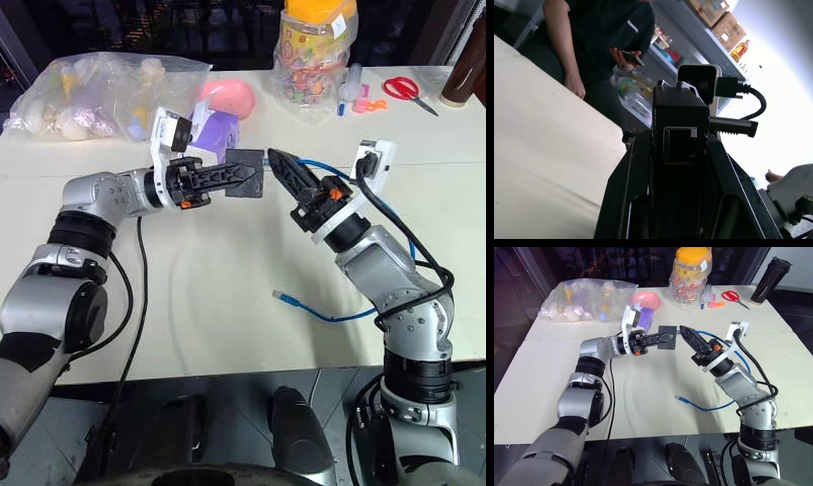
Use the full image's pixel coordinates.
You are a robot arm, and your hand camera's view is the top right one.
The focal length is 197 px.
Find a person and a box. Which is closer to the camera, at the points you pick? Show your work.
Person: at (593, 45), depth ≈ 92.5 cm
Box: at (728, 31), depth ≈ 142.9 cm
Depths: 92.5 < 142.9
Closer: person
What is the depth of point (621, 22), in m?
0.938
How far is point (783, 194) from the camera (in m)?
0.300
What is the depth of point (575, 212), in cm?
25.7
